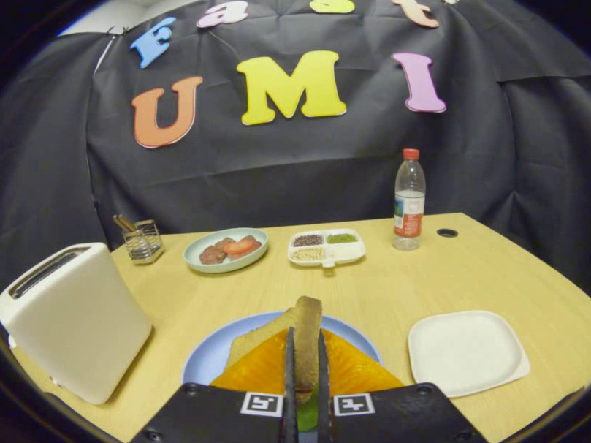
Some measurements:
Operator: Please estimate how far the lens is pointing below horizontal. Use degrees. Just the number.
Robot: 19
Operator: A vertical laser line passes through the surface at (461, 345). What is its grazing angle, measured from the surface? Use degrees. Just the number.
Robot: 90
